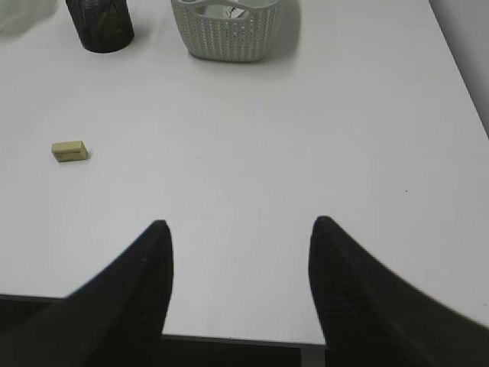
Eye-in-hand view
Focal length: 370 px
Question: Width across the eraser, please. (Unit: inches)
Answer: about 0.9 inches

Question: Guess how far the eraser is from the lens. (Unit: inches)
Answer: about 16.1 inches

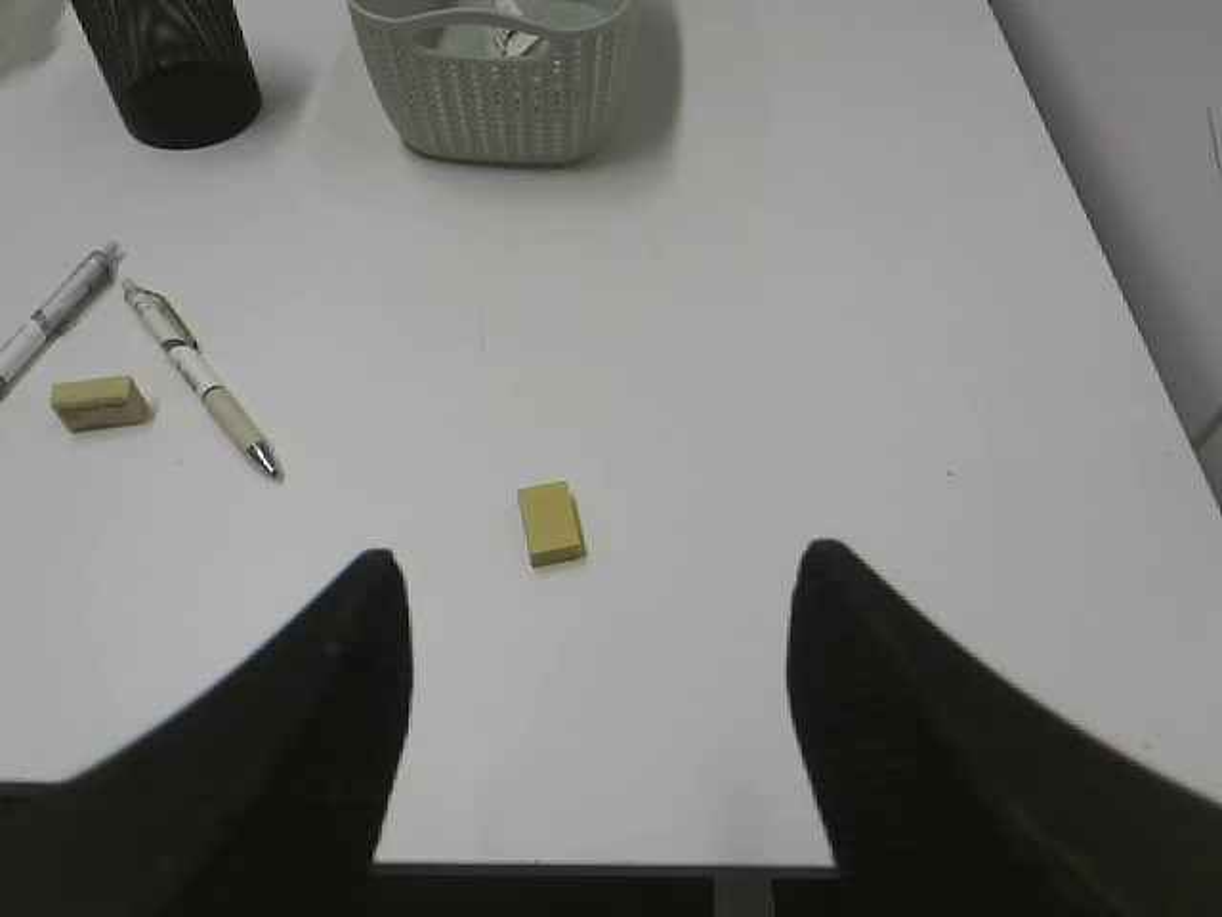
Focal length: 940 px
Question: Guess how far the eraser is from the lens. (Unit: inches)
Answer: about 14.8 inches

